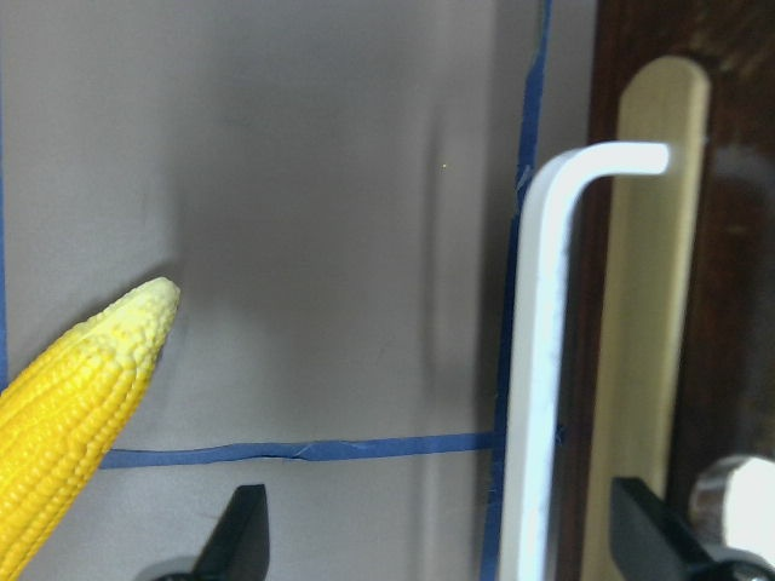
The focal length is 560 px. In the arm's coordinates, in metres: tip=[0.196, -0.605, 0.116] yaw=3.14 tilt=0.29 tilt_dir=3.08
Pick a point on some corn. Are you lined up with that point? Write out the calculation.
Corn: at (70, 402)
Where the gripper would land: (344, 375)
Gap right in the image ≈ -0.114 m
Gap up in the image ≈ 0.012 m, after correcting for the viewing angle (in raw pixels, the point is below the landing spot)
Image right, in the arm's axes = (cos(yaw), sin(yaw)) = (cos(3.14), sin(3.14)) = (-1.000, 0.002)
Image up, in the arm's axes = (-sin(yaw), cos(yaw)) = (-0.002, -1.000)
Move = gap right × image right + gap up × image up = -0.114 × (-1.000, 0.002) + 0.012 × (-0.002, -1.000) = (0.114, -0.012) m
Goal = tip + move = (0.196, -0.605) + (0.114, -0.012) = (0.310, -0.617) m
Length of the move = √(0.114² + (-0.012)²) = 0.115 m
Lined up (within 0.02 m)? 0.115 ≥ 0.02, so no
